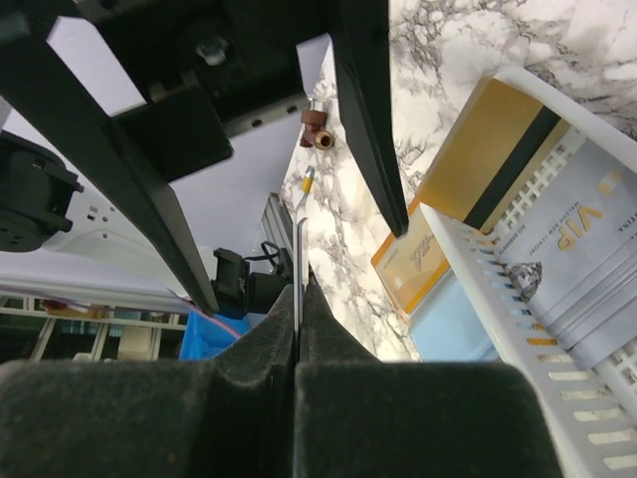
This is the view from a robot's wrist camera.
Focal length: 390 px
Q: what is distance of pixel (71,113) to the camera
In m, please. Return JSON.
A: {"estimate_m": 0.130}
Q: How far is pixel (572,307) from pixel (412,385) (m)? Return JSON.
A: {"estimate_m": 0.205}
Q: 0.11 m: is pixel (528,299) farther than that from the camera? Return JSON.
A: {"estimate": true}
Q: If I'm looking through this camera, how far away is pixel (572,307) (m)? Return JSON.
A: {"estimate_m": 0.196}
